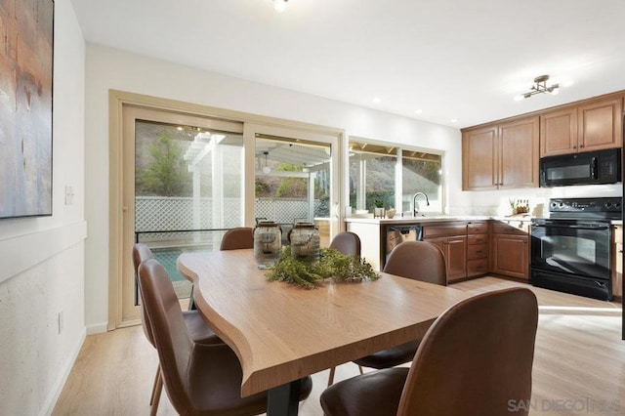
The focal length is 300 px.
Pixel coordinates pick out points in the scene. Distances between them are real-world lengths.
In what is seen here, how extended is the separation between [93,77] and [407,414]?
3.09 meters

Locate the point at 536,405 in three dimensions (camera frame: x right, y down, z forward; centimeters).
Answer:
(118, 104, 157)

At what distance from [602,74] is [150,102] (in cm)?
433

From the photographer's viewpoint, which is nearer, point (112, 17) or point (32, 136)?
point (32, 136)

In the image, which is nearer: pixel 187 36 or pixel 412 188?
pixel 187 36

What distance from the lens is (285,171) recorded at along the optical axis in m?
3.48

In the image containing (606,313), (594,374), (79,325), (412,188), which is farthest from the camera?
(412,188)

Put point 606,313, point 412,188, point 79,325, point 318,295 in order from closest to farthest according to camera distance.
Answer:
point 318,295 → point 79,325 → point 606,313 → point 412,188

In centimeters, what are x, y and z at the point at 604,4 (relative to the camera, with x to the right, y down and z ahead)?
(191, -133, 195)

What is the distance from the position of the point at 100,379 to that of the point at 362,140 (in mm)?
3562

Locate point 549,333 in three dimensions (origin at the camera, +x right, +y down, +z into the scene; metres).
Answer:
(1.94, 1.03, 2.44)

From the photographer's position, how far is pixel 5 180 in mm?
996

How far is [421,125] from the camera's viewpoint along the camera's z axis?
15.0 feet

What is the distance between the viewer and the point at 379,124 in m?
4.12

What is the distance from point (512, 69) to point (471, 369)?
3.27 meters

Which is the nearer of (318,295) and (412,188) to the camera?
(318,295)

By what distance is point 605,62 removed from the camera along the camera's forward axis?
272cm

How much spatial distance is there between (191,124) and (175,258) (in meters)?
1.32

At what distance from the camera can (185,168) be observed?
293cm

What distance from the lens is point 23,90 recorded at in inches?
45.7

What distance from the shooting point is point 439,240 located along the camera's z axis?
3846 mm

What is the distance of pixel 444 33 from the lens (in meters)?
2.29

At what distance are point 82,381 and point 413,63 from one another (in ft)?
11.3
